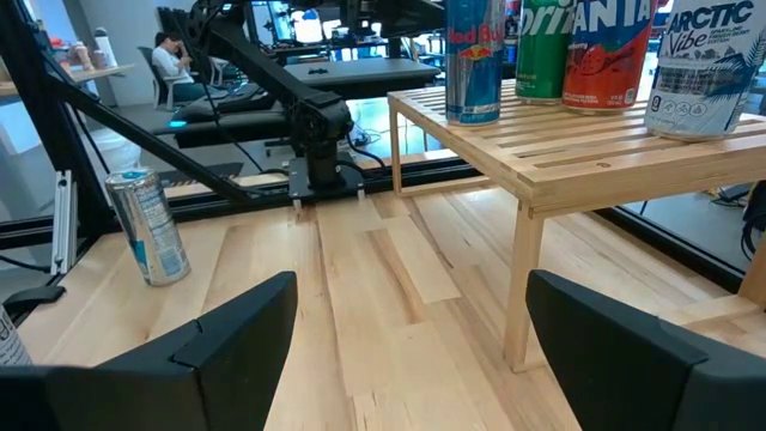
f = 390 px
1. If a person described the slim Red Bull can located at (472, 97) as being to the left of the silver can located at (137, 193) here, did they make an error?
yes
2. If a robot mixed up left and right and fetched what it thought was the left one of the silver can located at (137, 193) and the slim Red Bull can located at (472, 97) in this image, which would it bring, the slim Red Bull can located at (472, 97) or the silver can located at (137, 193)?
the slim Red Bull can
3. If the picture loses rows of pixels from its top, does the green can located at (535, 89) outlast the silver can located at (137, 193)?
no
